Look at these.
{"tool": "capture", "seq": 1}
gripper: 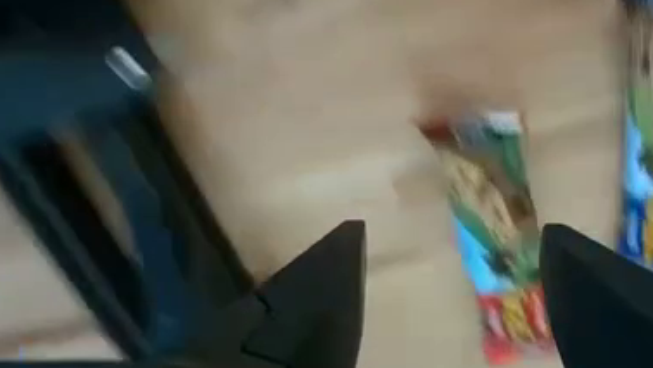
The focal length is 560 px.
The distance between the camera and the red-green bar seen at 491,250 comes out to 22.1 cm.
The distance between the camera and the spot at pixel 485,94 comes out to 20.6 cm.
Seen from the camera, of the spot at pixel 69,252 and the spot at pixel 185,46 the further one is the spot at pixel 69,252.
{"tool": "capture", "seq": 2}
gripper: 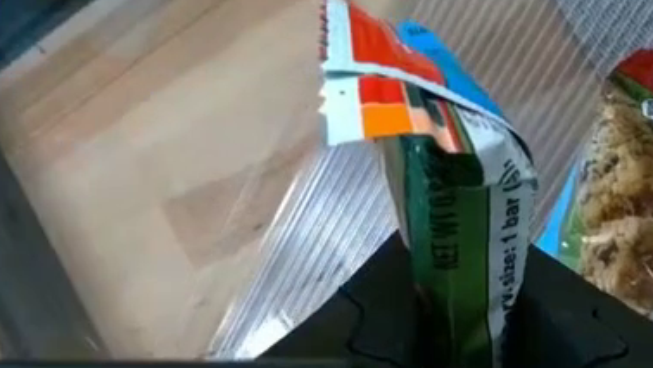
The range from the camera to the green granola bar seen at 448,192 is 6.5 cm.
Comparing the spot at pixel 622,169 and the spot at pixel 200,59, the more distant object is the spot at pixel 200,59.
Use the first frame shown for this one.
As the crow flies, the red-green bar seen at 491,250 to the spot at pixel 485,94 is 6.4 cm.
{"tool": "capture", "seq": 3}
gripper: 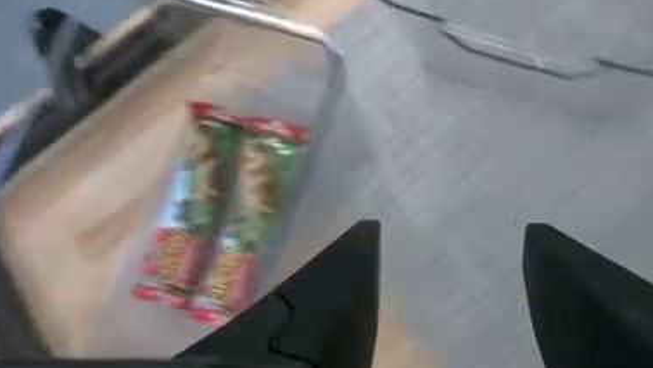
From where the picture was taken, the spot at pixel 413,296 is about 33.2 cm away.
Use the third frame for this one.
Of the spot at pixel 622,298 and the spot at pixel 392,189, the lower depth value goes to the spot at pixel 622,298.
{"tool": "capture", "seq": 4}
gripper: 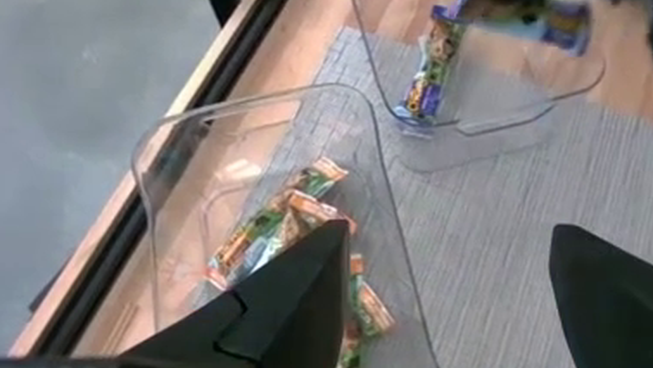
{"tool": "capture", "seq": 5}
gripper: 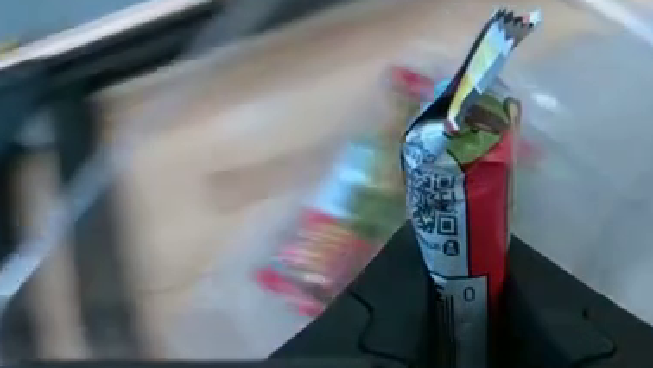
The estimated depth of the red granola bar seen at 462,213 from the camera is 7.2 cm.
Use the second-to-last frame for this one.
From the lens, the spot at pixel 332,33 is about 56.3 cm away.
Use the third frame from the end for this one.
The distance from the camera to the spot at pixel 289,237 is 36.1 cm.
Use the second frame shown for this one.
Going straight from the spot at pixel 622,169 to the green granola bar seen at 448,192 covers 7.8 cm.
